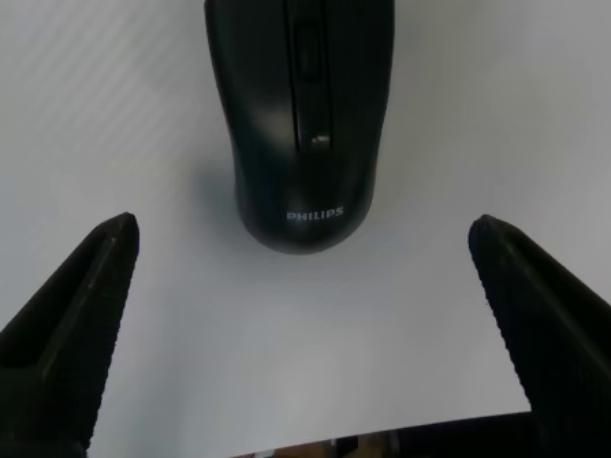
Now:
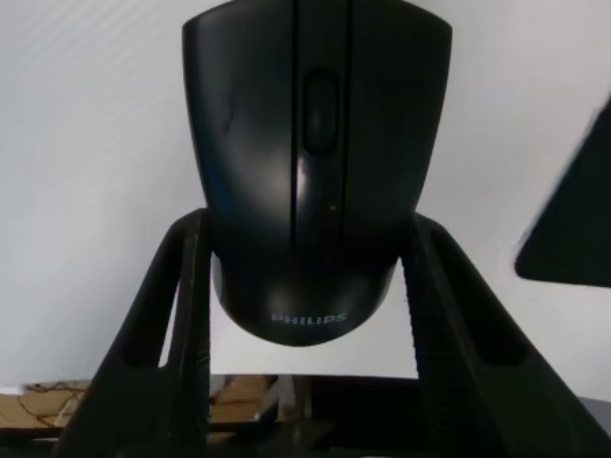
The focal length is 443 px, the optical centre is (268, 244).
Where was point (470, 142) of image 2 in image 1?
[572, 143]
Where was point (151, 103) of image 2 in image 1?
[171, 179]
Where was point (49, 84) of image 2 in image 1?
[51, 182]
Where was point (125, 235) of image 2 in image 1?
[170, 326]
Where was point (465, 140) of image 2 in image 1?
[565, 141]
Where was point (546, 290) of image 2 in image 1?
out of view
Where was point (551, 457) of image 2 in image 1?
on the gripper
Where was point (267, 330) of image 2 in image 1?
on the gripper
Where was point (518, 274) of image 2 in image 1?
out of view
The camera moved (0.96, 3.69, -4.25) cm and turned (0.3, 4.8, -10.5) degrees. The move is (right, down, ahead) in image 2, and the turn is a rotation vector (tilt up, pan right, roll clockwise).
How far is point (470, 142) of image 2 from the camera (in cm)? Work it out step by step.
In image 1: (572, 143)
Lens distortion: small
Corrected for the turn = (572, 143) rotated by (-0.3, -4.8, 10.5) degrees = (532, 201)
Parallax in x = 532 - 470 = 62 px
Pixels from centre = 532 - 268 = 264 px
Depth = (focal length * move right - pixels from centre * move ahead) / parallax = (443 * 0.96 - 264 * (-4.25)) / 62 = (425.28 - (-1122)) / 62 = 1547.28 / 62 = 25.0 cm
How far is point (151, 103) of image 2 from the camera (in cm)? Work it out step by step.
In image 1: (171, 179)
Lens distortion: small
Corrected for the turn = (171, 179) rotated by (-0.3, -4.8, 10.5) degrees = (145, 160)
Parallax in y = 160 - 103 = 57 px
Pixels from centre = 160 - 244 = -84 px
Depth = (focal length * move down - pixels from centre * move ahead) / parallax = (443 * 3.69 - (-84) * (-4.25)) / 57 = (1634.67 - 357) / 57 = 1277.67 / 57 = 22.4 cm
